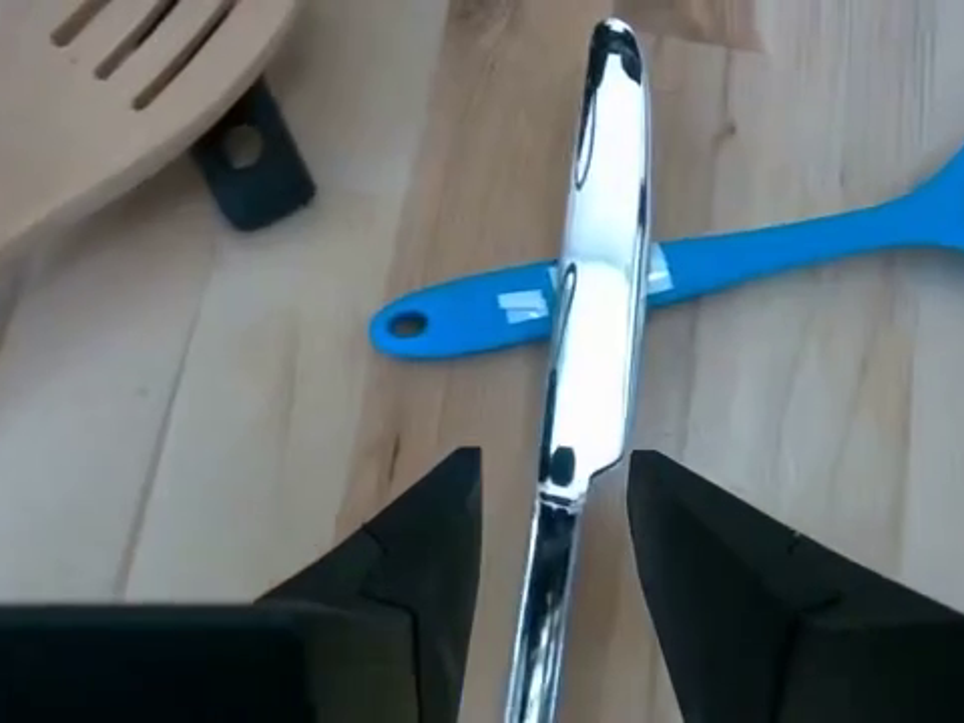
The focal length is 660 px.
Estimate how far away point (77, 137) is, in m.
0.139
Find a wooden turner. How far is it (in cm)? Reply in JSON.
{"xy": [97, 81], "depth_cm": 14.1}
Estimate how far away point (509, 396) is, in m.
0.156
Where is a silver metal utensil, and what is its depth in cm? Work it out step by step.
Position in the image: (601, 308)
Opposite edges: (548, 369), (636, 380)
Size in the image = sqrt((636 - 548)^2 + (380 - 369)^2) = 89 px
Physical size: about 1.9 cm
Distance = focal length * physical size / size in the image = 660 * 1.9 / 89 = 14.1 cm
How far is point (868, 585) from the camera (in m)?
0.061
